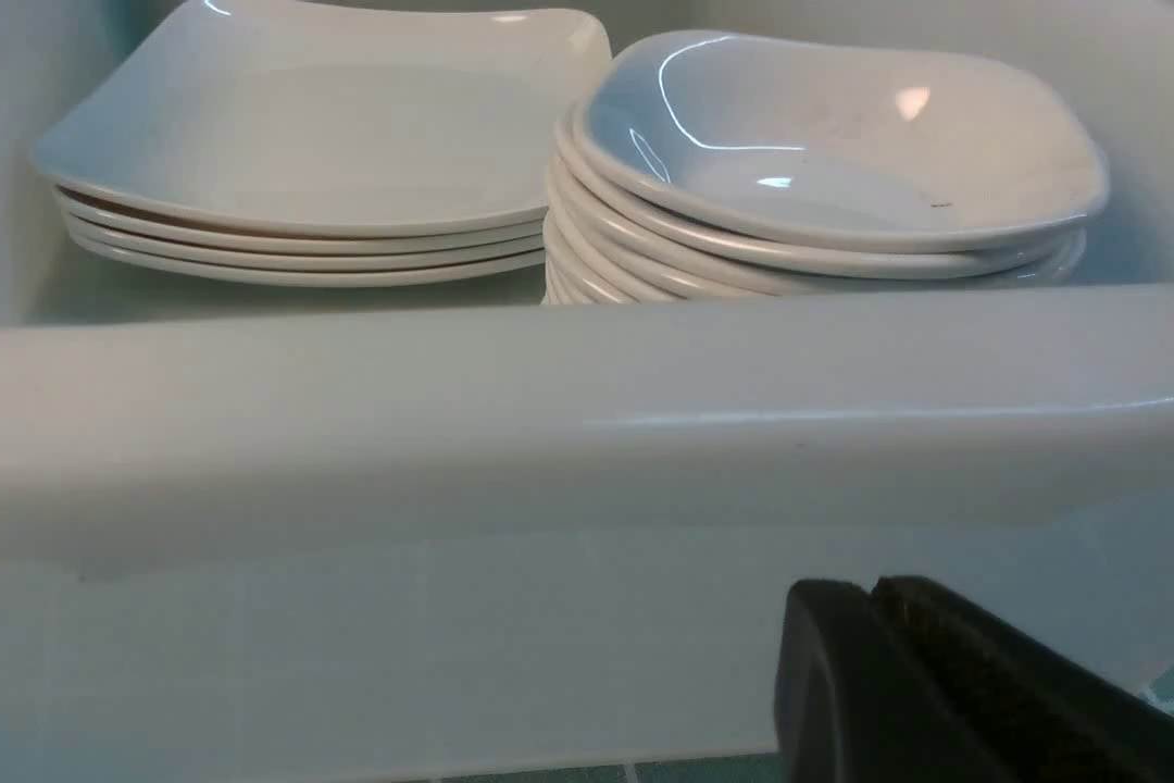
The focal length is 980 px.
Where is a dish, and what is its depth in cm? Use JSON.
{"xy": [848, 148], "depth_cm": 27.6}
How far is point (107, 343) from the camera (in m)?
0.129
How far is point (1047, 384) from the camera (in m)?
0.130
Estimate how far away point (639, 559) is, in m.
0.144
